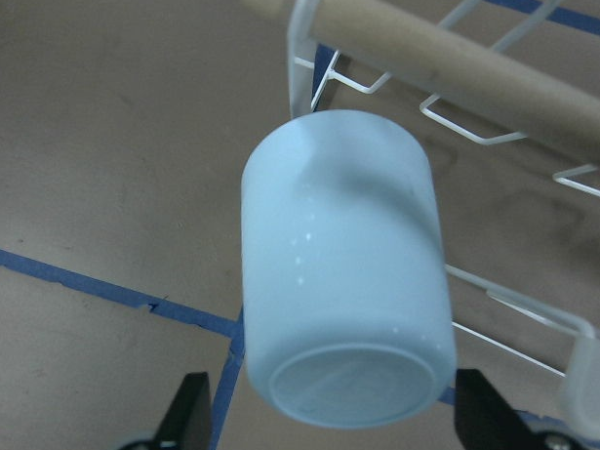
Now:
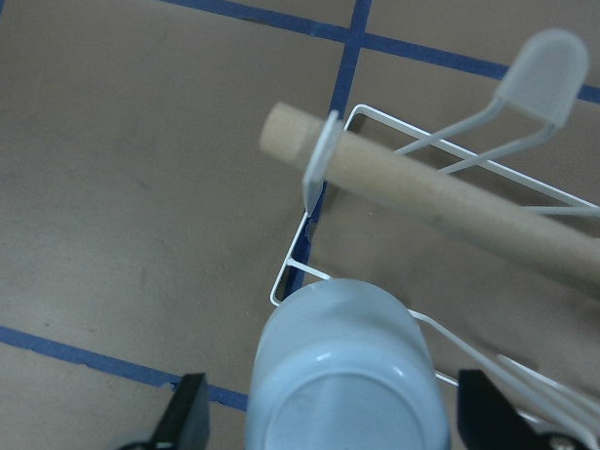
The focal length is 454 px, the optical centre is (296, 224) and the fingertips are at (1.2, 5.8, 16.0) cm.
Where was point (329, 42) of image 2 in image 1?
out of view
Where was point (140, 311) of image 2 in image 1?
[119, 230]
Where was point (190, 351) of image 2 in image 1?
[170, 273]
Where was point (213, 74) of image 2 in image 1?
out of view
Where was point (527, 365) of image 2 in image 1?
[516, 291]
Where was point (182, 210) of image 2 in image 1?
[166, 127]
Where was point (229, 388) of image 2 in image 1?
[209, 311]
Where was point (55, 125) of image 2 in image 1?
[33, 32]
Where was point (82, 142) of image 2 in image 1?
[62, 51]
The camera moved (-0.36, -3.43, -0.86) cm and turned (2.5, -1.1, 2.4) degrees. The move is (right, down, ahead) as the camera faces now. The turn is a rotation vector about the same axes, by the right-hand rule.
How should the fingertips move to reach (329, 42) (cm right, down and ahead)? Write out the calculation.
Same point in image 1: out of view, so can't triangulate
Depth by eye ≈ 28.4 cm
Right of the camera = (x - centre x) × depth / focal length = (329 - 296) × 28.4 / 454 = 2.1 cm
Down from the camera = (y - centre y) × depth / focal length = (42 - 224) × 28.4 / 454 = -11.4 cm
Offset = (right, down, depth) - fingertips = (2.1, -11.4, 28.4) - (1.2, 5.8, 16.0) = (0.9, -17.2, 12.4) cm
Between the fingers? no
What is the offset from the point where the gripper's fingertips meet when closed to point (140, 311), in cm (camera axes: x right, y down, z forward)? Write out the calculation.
Same point in image 1: (119, 230)
Lens distortion: small
Without the rotation = (119, 230) rotated by (-2.5, 1.1, -2.4) degrees = (129, 257)
Shift in y = 257 - 311 = -54 px
Pixels from centre = 257 - 224 = 33 px
Depth = (focal length × move down - pixels from centre × move ahead) / shift = (454 × (-3.43) - 33 × (-0.86)) / (-54) = (-1557.22 - (-28.38)) / (-54) = -1528.84 / (-54) = 28.3 cm
Right of the camera = (x - centre x) × depth / focal length = (140 - 296) × 28.3 / 454 = -9.7 cm
Down from the camera = (y - centre y) × depth / focal length = (311 - 224) × 28.3 / 454 = 5.4 cm
Offset = (right, down, depth) - fingertips = (-9.7, 5.4, 28.3) - (1.2, 5.8, 16.0) = (-10.9, -0.4, 12.3) cm
Between the fingers? no
